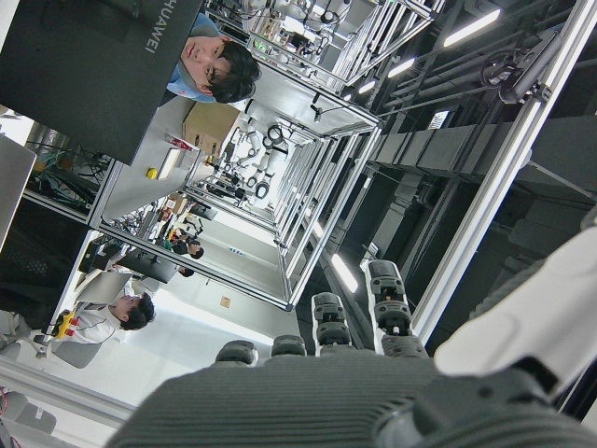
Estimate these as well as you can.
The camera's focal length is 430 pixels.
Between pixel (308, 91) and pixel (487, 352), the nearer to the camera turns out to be pixel (487, 352).
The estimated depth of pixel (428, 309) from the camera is 0.67 metres.
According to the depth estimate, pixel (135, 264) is 2.57 metres from the camera.
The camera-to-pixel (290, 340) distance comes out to 0.18 metres.
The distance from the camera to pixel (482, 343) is 0.08 metres.
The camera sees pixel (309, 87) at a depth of 2.24 metres.
